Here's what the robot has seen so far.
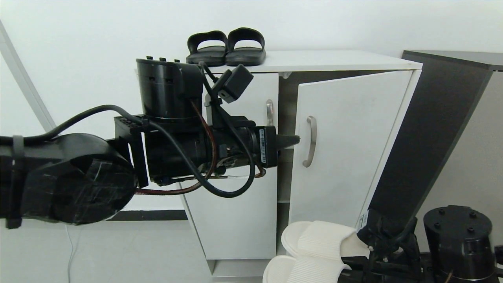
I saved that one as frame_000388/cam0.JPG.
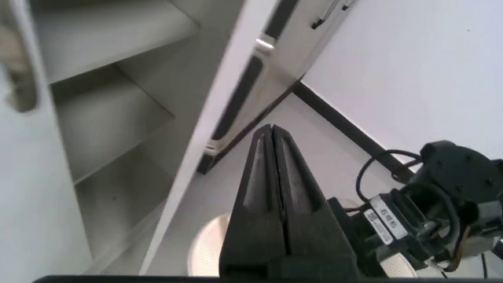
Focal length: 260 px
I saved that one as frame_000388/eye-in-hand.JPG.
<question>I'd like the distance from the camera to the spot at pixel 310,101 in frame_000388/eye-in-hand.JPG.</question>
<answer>~124.2 cm</answer>
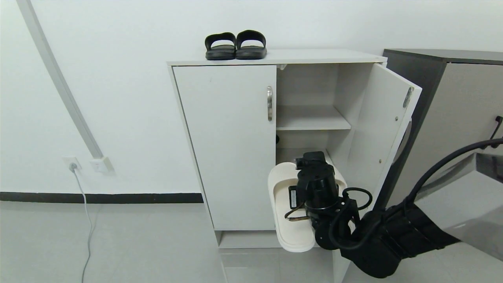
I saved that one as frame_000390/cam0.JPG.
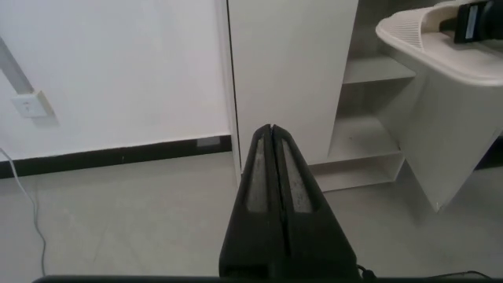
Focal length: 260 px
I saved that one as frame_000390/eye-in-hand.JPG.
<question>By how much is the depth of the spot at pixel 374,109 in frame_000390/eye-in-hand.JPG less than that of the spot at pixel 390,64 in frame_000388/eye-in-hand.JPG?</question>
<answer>21.1 cm</answer>
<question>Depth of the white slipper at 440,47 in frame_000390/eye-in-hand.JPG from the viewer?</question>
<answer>~30.0 cm</answer>
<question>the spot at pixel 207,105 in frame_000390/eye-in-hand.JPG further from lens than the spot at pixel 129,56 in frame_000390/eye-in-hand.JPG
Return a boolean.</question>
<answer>true</answer>
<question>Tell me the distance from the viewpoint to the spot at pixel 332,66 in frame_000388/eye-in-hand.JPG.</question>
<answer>~110.0 cm</answer>
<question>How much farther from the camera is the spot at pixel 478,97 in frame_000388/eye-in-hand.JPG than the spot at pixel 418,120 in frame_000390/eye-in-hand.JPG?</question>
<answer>29.7 cm</answer>
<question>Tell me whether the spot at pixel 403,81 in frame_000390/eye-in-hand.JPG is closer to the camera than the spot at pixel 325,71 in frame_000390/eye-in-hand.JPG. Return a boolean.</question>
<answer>false</answer>
